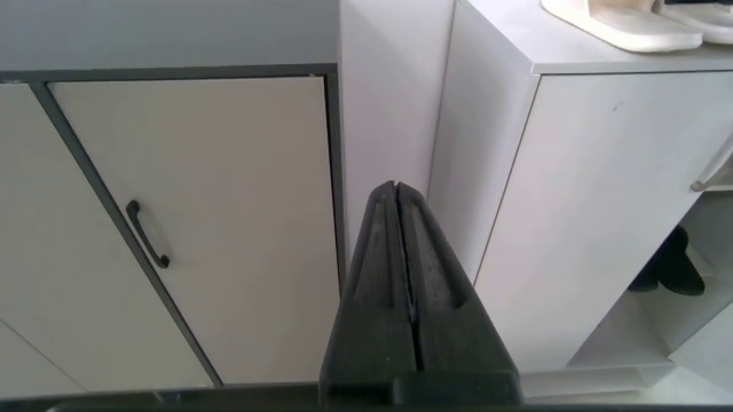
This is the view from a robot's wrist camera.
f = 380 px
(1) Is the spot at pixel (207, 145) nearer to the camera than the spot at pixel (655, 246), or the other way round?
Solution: spot at pixel (207, 145)
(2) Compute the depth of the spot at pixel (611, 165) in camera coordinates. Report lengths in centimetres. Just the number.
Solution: 37.6
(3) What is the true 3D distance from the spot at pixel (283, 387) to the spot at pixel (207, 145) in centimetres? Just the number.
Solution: 56.4
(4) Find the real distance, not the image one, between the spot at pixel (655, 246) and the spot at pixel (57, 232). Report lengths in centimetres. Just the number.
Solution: 73.3
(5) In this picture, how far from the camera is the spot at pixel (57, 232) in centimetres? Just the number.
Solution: 43.3
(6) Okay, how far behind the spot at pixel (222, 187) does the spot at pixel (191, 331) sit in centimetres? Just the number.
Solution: 19.7
